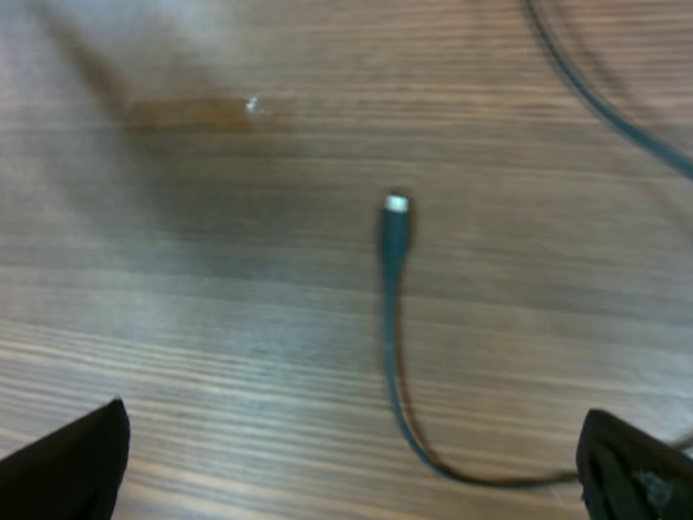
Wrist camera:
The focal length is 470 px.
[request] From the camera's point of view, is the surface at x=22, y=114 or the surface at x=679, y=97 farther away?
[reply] surface at x=22, y=114
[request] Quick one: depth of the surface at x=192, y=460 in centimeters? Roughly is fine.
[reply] 30
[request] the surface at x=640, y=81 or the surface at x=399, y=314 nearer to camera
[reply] surface at x=640, y=81
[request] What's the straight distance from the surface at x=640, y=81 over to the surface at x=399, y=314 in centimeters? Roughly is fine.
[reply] 14
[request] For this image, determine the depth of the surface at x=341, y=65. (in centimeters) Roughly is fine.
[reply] 20
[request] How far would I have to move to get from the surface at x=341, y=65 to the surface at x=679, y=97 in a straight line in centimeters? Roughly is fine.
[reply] 13
